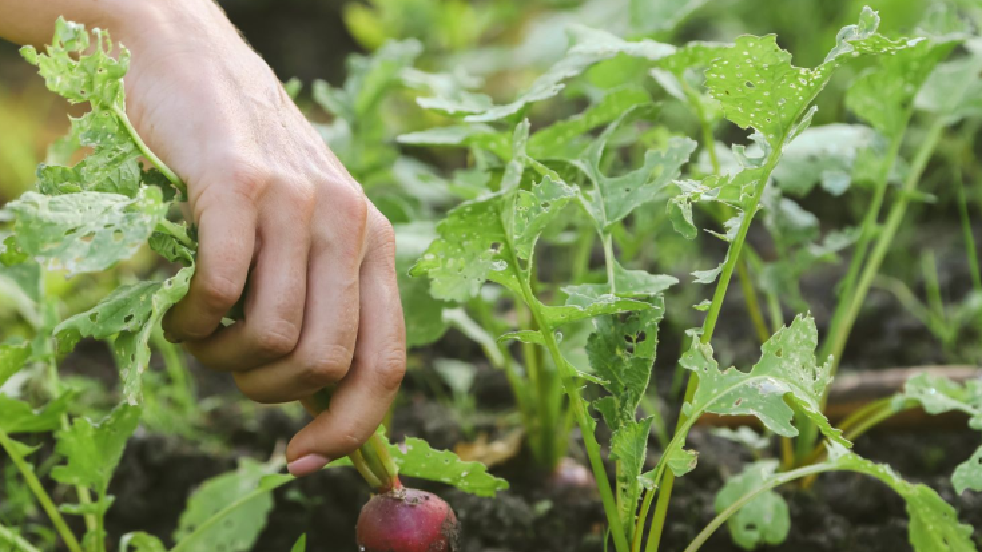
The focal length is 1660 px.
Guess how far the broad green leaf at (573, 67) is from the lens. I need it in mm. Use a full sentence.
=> Looking through the camera, the broad green leaf at (573, 67) is about 611 mm away.
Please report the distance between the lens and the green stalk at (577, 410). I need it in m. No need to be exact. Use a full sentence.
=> The green stalk at (577, 410) appears at a camera distance of 0.53 m.
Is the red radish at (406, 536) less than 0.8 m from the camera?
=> yes
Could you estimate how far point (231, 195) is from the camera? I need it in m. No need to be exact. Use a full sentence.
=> Relative to the camera, point (231, 195) sits at a depth of 0.48 m.
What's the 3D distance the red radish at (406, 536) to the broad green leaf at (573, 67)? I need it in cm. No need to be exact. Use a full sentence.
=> The estimated distance from the broad green leaf at (573, 67) to the red radish at (406, 536) is 19 cm.
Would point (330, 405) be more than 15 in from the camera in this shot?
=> yes
